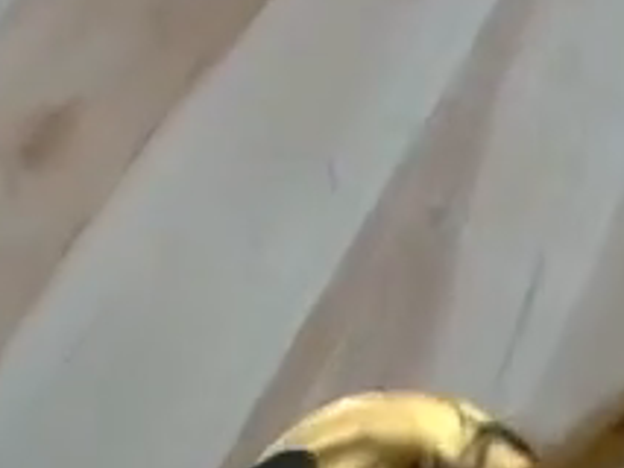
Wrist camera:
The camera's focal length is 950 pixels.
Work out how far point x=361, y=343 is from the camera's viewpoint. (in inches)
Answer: 7.3 inches
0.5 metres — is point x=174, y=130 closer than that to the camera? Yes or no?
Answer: Yes
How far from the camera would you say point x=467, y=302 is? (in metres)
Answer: 0.191 metres
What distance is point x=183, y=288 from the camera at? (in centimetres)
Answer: 18.6 centimetres
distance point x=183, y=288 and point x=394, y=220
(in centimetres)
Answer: 4.5 centimetres
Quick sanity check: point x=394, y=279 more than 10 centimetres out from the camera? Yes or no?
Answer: Yes
